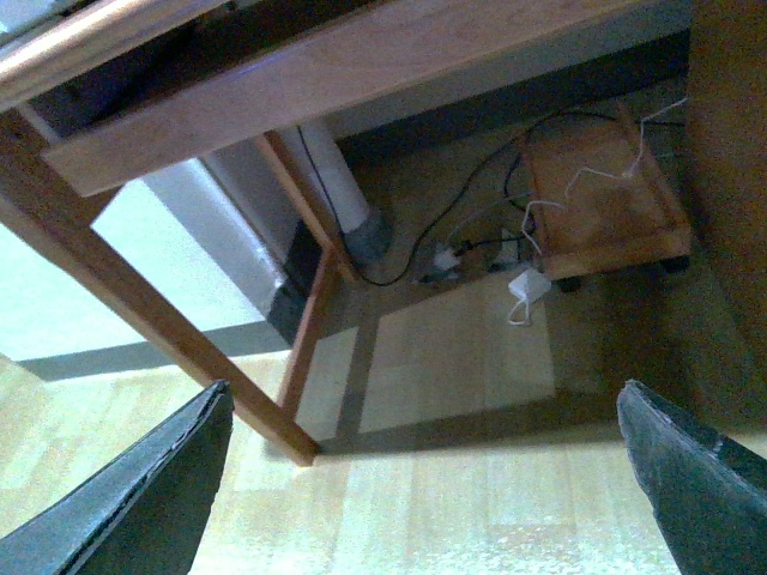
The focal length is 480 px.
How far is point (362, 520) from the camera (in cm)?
78.8
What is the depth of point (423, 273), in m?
1.119
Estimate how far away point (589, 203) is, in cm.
95.9
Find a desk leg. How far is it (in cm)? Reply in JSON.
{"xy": [38, 204], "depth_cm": 49.7}
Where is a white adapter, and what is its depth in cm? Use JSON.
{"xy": [531, 284], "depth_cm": 94.0}
